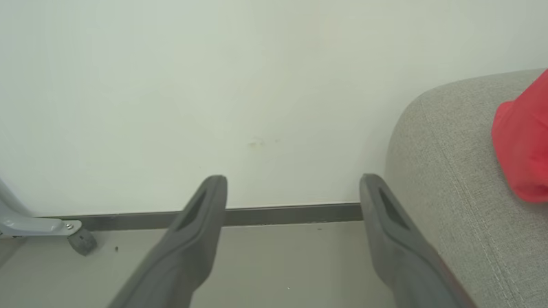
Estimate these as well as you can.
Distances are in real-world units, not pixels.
The vector from point (264, 267) to point (44, 135) has a length of 20.3 inches.
Depth-wise, of point (264, 267) and point (499, 23), the nearer is point (499, 23).
In the real scene, point (289, 84) and point (499, 23) are separated by 12.6 inches, point to point.
Point (138, 126) lies at roughly 26.2 inches from the camera.
